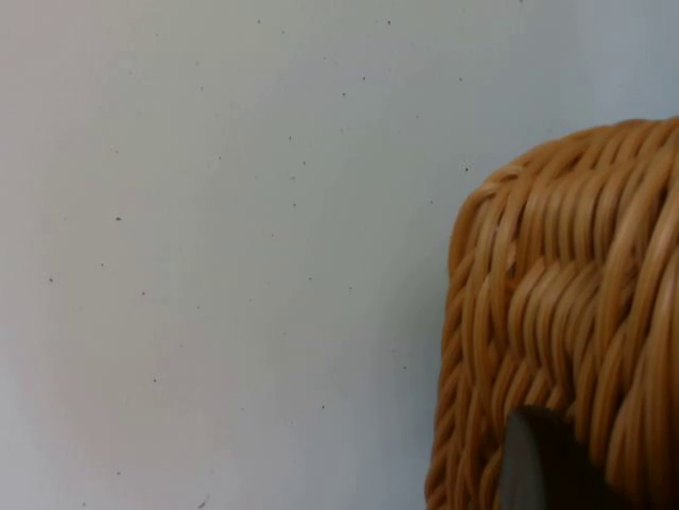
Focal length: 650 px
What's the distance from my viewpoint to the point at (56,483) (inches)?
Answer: 8.2 inches
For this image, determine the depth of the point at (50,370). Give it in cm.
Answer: 20.3 centimeters
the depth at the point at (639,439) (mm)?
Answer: 99 millimeters
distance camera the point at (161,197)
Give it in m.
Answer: 0.219 meters
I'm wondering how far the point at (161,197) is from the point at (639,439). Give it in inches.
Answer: 6.6 inches
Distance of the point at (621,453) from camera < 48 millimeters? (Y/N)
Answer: N
